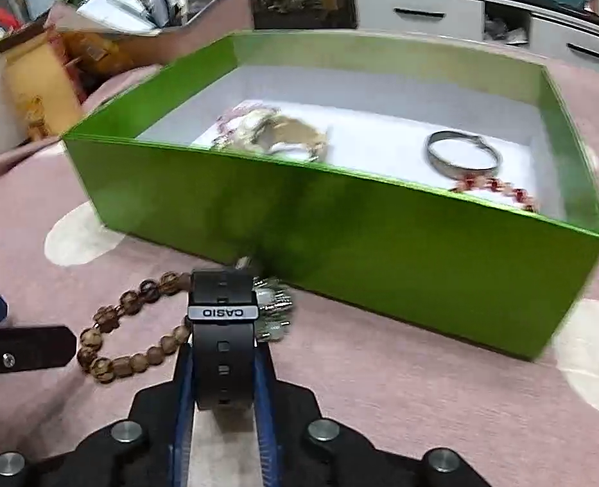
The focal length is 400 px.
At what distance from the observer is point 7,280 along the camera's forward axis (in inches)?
8.37

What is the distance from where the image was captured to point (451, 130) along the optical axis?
0.288 metres

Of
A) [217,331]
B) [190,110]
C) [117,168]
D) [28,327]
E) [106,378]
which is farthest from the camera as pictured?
[190,110]

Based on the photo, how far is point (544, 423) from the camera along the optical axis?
133mm

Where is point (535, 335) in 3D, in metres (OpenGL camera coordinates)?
(0.102, -0.037, -0.143)

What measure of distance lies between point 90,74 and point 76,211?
30.6 cm

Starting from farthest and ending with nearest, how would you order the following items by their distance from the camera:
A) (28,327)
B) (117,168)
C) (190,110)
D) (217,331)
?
(190,110) > (117,168) > (28,327) > (217,331)

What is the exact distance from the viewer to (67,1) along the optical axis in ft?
1.676

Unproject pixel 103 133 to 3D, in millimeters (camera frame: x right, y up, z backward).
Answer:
(-125, 73, -226)

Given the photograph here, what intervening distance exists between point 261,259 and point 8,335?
0.395 ft

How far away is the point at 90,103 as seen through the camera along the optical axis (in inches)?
16.09

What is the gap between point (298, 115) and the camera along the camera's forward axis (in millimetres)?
335

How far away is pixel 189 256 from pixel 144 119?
11.5 cm

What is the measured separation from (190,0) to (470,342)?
580 mm

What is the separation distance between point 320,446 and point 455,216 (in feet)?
0.293

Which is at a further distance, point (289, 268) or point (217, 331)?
point (289, 268)

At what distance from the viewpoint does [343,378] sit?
0.523 ft

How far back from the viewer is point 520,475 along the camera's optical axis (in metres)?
0.119

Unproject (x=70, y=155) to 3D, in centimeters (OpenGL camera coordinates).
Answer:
(-13.4, 5.5, -20.4)

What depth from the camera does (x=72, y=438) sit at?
0.138 m

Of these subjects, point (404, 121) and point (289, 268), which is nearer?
point (289, 268)

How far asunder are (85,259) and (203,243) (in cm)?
8.6

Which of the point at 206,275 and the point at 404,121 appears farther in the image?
the point at 404,121
